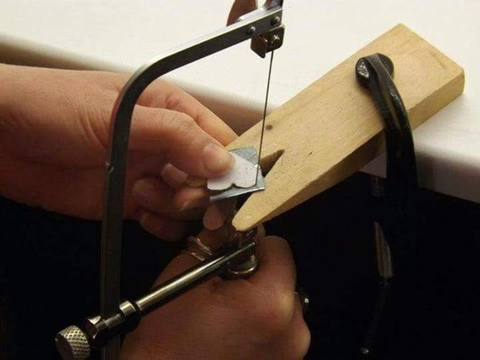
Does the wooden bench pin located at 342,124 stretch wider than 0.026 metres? Yes.
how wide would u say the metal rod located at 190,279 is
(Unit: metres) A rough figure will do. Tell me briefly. Around 0.01 metres, I'd say.
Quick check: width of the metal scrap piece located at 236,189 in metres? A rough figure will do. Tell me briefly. Around 0.03 metres across.
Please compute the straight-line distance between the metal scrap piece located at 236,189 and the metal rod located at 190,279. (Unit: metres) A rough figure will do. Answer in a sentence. I get 0.06 metres.
